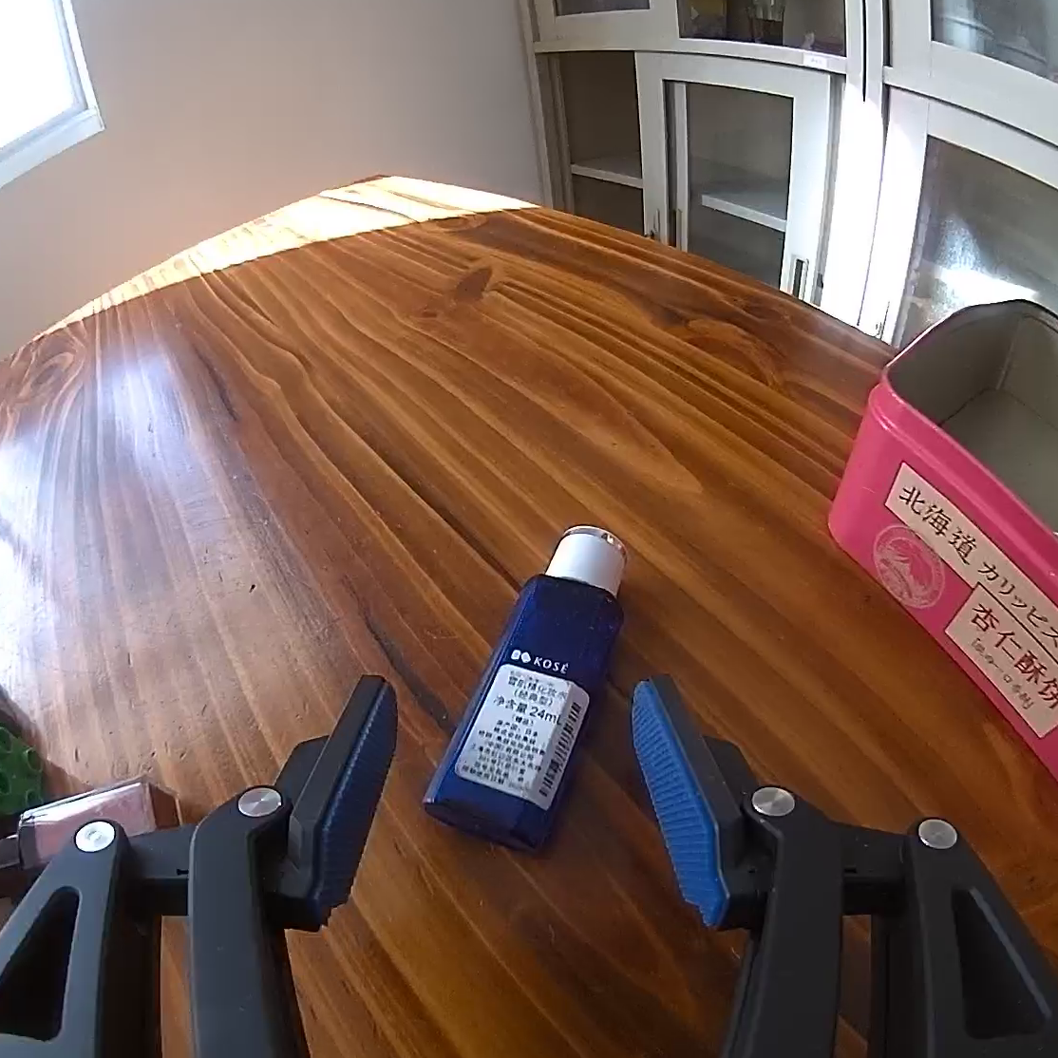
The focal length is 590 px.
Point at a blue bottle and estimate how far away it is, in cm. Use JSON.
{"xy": [500, 776], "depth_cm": 12.1}
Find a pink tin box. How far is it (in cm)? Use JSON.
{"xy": [1002, 433], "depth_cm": 19.8}
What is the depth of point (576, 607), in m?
0.149
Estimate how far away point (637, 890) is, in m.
0.116
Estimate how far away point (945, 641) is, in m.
0.139
